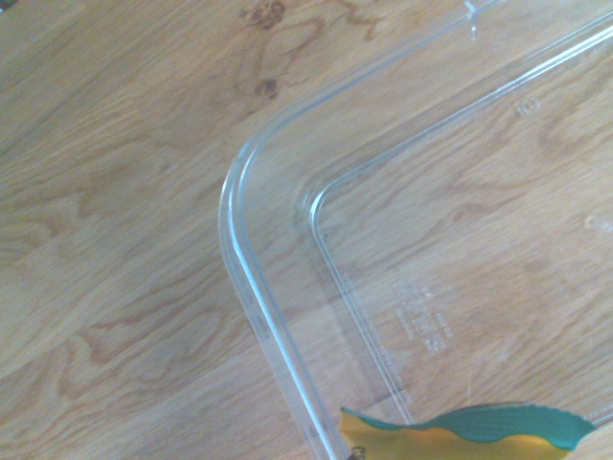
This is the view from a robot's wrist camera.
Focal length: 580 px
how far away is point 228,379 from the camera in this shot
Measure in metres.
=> 0.286
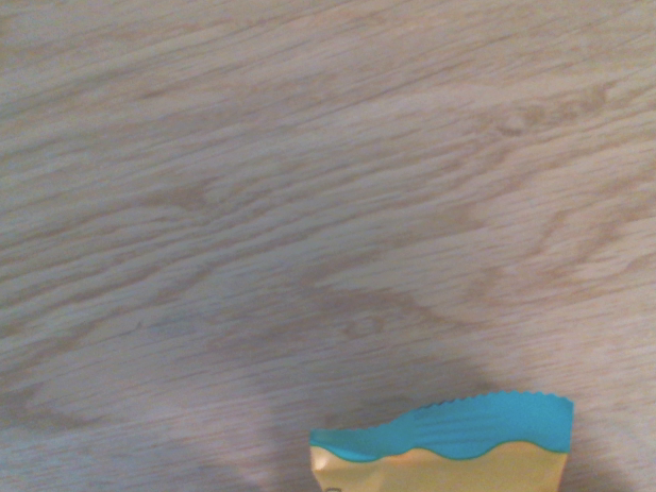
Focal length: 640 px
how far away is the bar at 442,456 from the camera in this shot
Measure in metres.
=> 0.133
